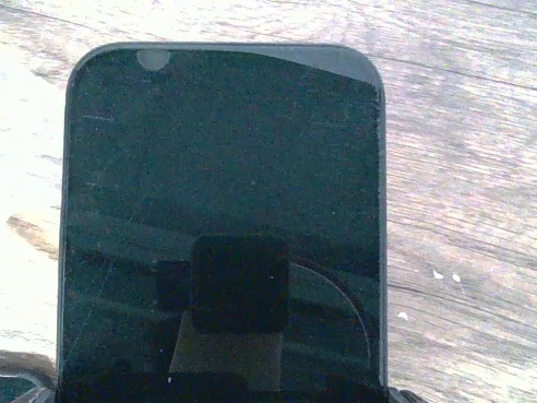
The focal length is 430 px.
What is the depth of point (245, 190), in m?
0.091
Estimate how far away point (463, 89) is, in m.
0.207
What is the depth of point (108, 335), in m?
0.089
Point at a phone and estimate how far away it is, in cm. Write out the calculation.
Location: (222, 392)
Opposite edges: (60, 283), (385, 283)
Size in the image = 385 - 60 = 325 px
Physical size ≈ 6.9 cm
Distance from the camera = focal length · physical size / size in the image = 430 · 6.9 / 325 = 9.1 cm
